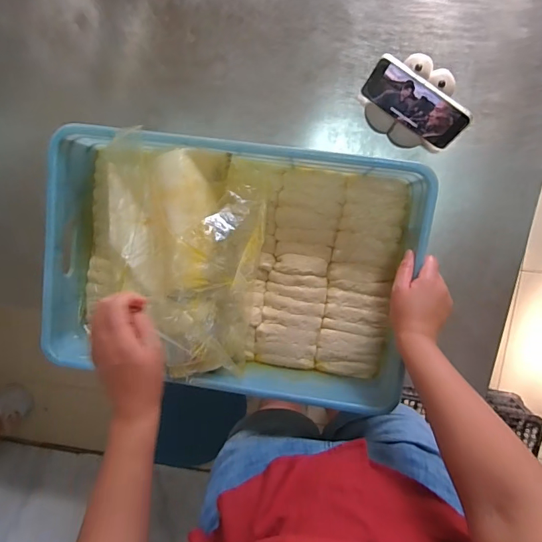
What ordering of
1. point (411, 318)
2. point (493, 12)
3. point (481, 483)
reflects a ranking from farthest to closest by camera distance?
point (493, 12)
point (411, 318)
point (481, 483)

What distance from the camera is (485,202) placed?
67.6cm

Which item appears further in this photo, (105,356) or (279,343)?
(279,343)

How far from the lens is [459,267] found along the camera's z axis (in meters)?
0.699

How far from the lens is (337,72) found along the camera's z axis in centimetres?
64.9

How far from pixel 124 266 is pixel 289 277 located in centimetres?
23.6

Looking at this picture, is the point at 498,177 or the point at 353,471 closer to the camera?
the point at 353,471

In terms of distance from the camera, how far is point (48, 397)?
54.17 inches

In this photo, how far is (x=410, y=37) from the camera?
2.104 ft

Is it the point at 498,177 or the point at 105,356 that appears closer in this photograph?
the point at 105,356

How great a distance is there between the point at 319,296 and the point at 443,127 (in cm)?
30.6

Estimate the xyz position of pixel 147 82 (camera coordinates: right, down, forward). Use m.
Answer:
(-0.196, -0.299, 0.665)

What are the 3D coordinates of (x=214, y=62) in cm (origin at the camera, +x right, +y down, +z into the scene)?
(-8.9, -32.9, 66.2)

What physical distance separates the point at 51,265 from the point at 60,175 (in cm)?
12.4

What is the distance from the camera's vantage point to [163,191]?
550mm

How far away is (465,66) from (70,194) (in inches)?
24.37

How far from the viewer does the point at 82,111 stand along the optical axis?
661 mm

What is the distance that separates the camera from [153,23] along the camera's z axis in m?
0.660

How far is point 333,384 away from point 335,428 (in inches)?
2.97

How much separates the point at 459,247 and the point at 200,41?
53.4cm

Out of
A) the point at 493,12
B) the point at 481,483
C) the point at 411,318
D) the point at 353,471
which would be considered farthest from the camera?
the point at 493,12

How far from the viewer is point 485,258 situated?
0.689m

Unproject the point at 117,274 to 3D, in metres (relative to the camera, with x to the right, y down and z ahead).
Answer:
(-0.207, 0.005, 0.562)
